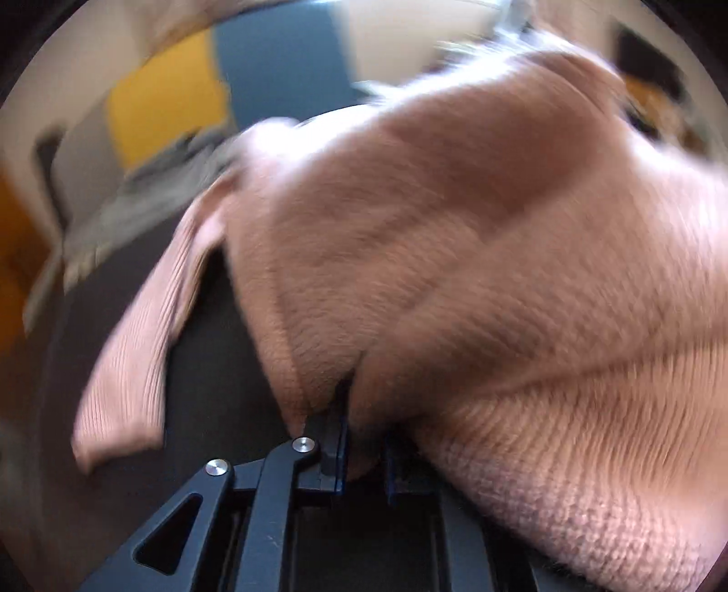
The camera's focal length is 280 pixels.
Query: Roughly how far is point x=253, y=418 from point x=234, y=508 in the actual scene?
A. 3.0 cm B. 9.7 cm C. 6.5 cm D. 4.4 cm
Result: B.
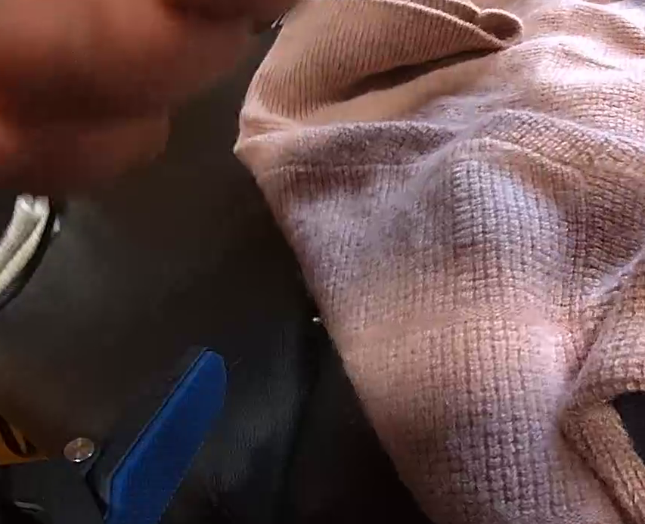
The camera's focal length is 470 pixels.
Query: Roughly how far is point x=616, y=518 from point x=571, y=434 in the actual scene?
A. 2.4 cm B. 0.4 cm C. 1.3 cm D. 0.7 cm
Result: A.
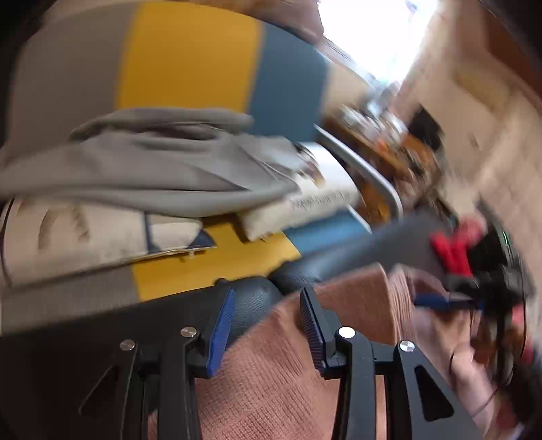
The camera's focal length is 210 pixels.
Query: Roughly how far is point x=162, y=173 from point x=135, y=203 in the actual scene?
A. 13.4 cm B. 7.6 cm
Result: B.
